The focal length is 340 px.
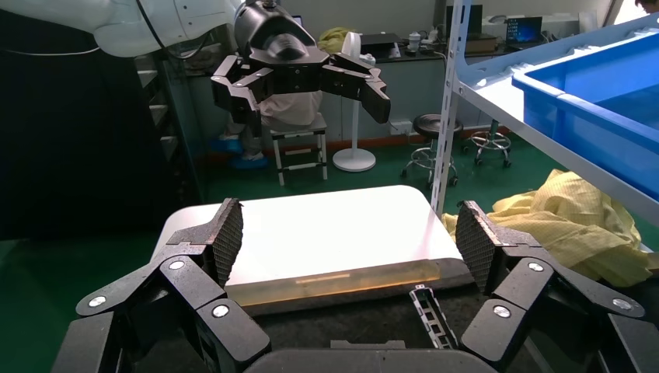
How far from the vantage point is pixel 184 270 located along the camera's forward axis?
98 millimetres

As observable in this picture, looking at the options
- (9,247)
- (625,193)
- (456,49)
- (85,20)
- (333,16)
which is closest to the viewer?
(625,193)

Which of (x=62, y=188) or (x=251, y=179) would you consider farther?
(x=251, y=179)

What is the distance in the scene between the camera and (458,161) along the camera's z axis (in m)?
2.699

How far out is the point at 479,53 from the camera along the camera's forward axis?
8.696 feet

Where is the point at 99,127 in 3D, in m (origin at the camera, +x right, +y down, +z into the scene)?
(-1.170, -0.315, 1.697)

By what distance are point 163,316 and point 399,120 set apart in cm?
287.0

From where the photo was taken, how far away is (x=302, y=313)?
1.662 ft

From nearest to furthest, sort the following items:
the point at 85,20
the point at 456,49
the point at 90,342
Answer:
the point at 90,342
the point at 85,20
the point at 456,49

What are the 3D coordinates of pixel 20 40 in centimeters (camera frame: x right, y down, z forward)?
(-134.0, -64.8, 145.0)

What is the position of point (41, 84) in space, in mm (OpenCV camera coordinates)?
(-1339, -489, 1549)

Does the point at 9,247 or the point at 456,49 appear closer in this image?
the point at 456,49

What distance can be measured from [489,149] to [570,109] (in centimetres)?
257.3

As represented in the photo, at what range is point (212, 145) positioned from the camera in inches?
101.46

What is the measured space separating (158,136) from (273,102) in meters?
0.689

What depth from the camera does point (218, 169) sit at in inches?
104.09

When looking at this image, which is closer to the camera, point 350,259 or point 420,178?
point 350,259

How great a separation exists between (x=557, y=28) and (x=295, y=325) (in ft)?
11.614

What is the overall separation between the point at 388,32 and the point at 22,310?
9.788ft

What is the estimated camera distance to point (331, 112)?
8.760 ft

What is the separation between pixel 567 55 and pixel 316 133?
173.7cm

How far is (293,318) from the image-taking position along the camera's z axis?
1.640 ft

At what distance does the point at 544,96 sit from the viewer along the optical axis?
38.7 cm
